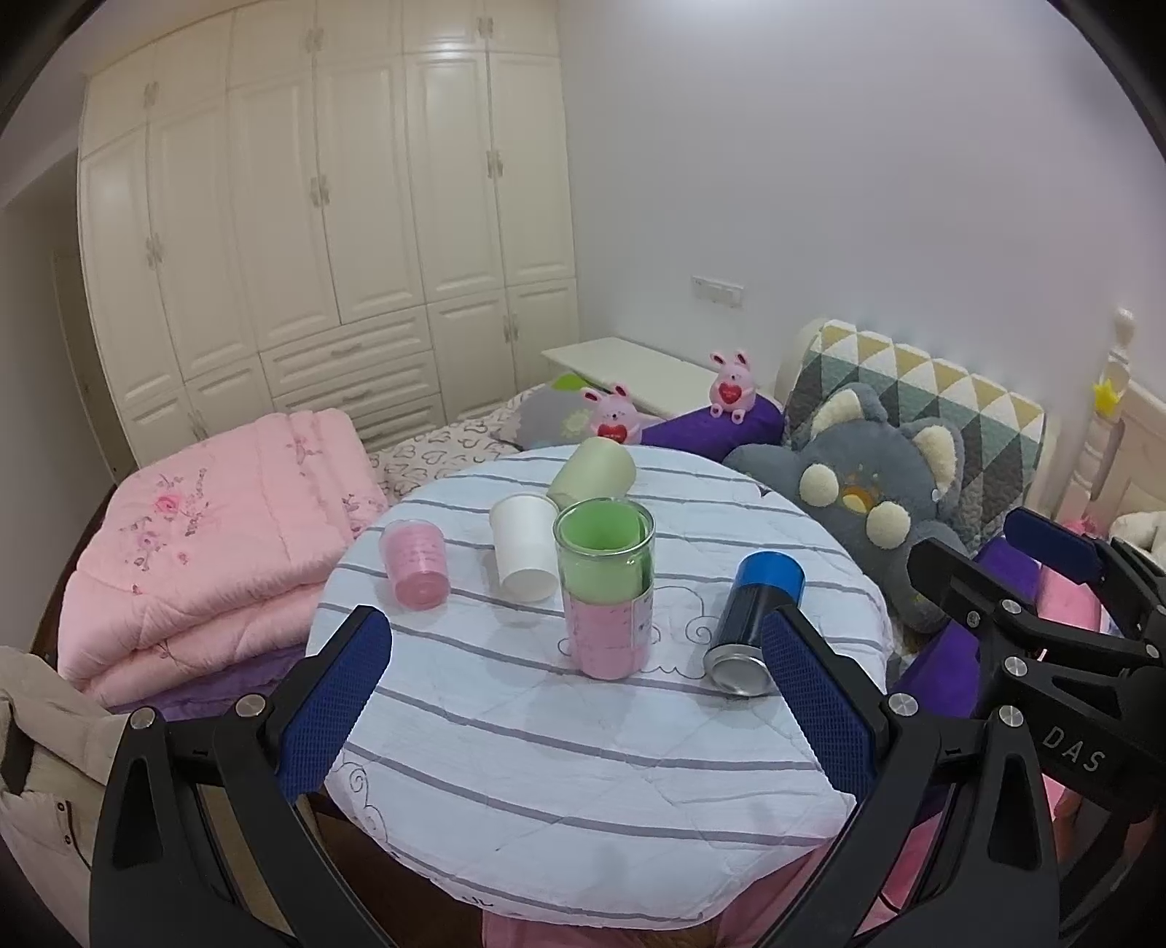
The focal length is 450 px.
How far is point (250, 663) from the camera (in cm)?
69.0
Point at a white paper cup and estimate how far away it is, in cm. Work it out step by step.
Location: (523, 548)
Edge pixels: (523, 494), (524, 602)
Size in pixels = √((524 − 523)² + (602 − 494)²) = 108 px
Actual size ≈ 10.4 cm
Depth = focal length × actual size / size in pixels = 450 × 10.4 / 108 = 43.3 cm
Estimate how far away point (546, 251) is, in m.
2.02
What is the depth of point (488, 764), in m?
0.27
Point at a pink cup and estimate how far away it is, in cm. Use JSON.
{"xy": [414, 564], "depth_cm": 38.7}
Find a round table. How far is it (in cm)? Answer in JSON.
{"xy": [511, 788], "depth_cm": 25.2}
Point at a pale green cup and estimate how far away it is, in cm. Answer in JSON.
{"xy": [592, 472], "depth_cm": 47.9}
